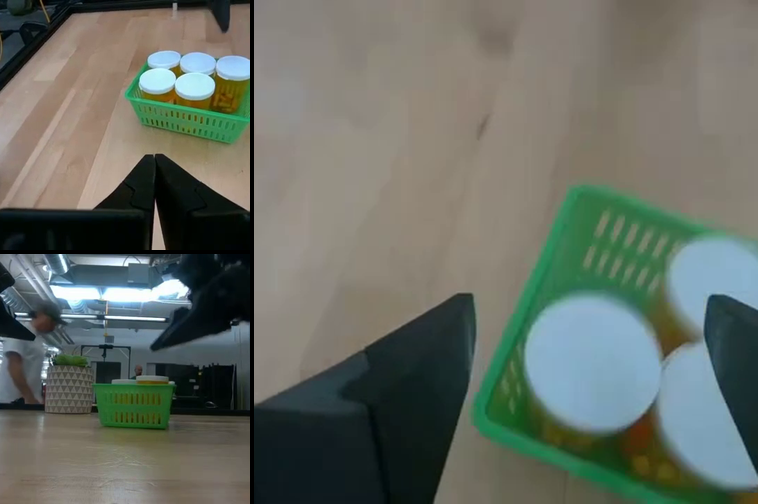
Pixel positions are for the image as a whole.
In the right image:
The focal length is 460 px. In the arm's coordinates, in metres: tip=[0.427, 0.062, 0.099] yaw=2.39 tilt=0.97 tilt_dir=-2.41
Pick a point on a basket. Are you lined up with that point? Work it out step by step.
Basket: at (575, 240)
Where the gripper would land if it went straight down: (561, 381)
Gap right in the image ≈ 0.012 m
Gap up in the image ≈ 0.072 m
Image right, in the arm's axes = (cos(yaw), sin(yaw)) = (cos(2.39), sin(2.39)) = (-0.731, 0.683)
Image up, in the arm's axes = (-sin(yaw), cos(yaw)) = (-0.683, -0.731)
Move = gap right × image right + gap up × image up = 0.012 × (-0.731, 0.683) + 0.072 × (-0.683, -0.731) = (-0.058, -0.044) m
Target = tip + move = (0.427, 0.062) + (-0.058, -0.044) = (0.369, 0.018) m
Length of the move = √((-0.058)² + (-0.044)²) = 0.073 m
Lined up (within 0.02 m)? 0.073 ≥ 0.02, so no
